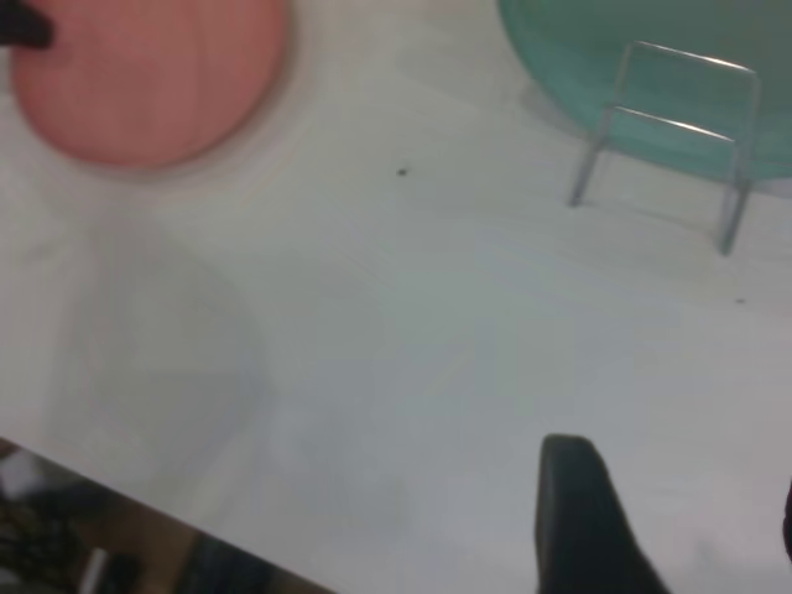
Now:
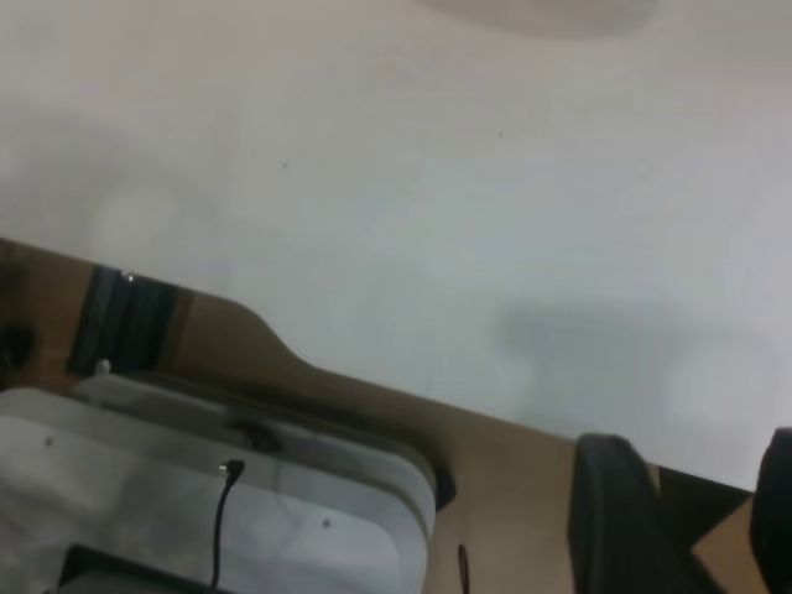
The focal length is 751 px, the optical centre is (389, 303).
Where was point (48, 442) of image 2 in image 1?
out of view
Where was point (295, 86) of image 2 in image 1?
[434, 369]
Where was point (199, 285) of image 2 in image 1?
[308, 574]
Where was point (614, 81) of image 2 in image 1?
[791, 396]
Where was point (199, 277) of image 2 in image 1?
[310, 566]
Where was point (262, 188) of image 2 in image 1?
[389, 473]
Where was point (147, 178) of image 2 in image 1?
[273, 450]
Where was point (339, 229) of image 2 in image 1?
[468, 528]
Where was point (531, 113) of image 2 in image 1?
[694, 422]
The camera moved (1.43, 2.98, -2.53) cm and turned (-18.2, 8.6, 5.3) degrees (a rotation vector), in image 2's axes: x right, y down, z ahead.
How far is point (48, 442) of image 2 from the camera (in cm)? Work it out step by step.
Same point in image 1: out of view, so can't triangulate
Depth ≈ 79.5 cm
